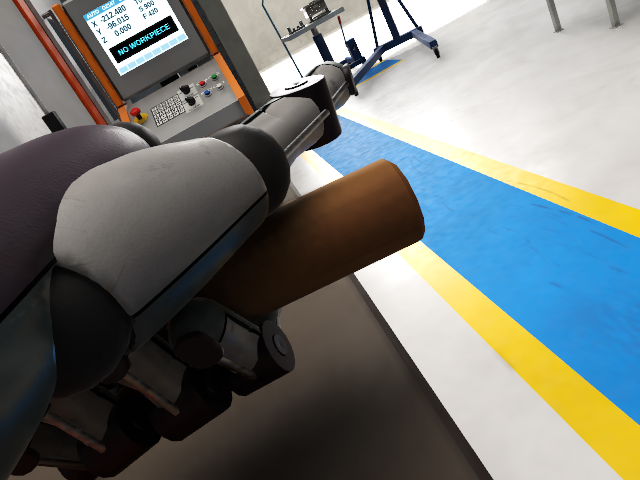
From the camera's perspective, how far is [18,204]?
79 millimetres

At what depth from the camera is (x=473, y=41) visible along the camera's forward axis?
4.77m

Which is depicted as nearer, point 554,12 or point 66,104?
point 66,104

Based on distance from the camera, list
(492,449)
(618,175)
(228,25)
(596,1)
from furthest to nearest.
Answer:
1. (228,25)
2. (596,1)
3. (618,175)
4. (492,449)

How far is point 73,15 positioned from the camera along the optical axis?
1.95 meters

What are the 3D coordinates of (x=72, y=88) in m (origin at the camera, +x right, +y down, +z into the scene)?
(-1.353, -0.828, 2.873)

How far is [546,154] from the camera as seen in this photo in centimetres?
217.4

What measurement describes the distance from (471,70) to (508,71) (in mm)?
510

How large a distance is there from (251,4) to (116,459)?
1636.7 cm

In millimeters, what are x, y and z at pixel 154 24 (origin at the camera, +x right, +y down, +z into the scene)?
(-633, -824, 2009)

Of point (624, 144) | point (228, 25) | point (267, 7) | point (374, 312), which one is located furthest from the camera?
point (267, 7)

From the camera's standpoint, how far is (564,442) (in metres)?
1.06

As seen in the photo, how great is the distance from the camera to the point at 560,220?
1.72 metres

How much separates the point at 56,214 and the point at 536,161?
230.2 cm

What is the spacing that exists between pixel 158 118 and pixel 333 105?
198.0cm

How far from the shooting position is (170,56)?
205.9cm

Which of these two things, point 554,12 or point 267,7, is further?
point 267,7

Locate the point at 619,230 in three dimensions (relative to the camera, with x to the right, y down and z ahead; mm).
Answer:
(877, -28, 1538)

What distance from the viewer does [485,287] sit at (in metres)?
1.61

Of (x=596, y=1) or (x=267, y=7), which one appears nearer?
(x=596, y=1)

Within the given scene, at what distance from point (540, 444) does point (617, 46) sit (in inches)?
102.50

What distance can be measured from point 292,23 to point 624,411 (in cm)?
1577.3

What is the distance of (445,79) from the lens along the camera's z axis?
4.06 metres
